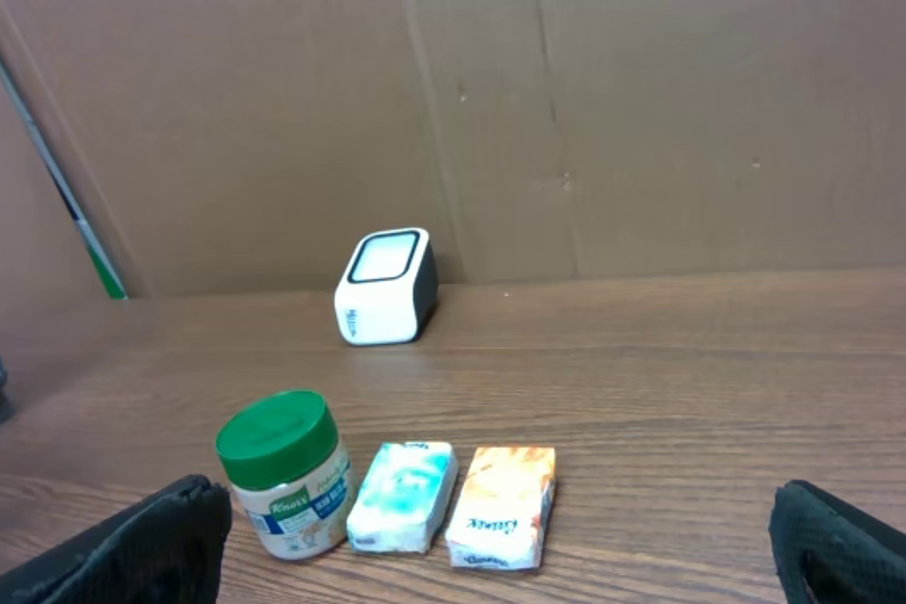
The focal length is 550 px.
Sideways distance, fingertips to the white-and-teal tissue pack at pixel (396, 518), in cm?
6.8 cm left.
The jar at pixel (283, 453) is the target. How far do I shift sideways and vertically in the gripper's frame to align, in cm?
12.8 cm left and 13.2 cm down.
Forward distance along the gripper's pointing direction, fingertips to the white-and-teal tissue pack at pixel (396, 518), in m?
0.170 m.
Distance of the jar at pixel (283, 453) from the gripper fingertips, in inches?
9.9 in.
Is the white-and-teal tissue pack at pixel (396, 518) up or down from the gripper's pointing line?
Down.
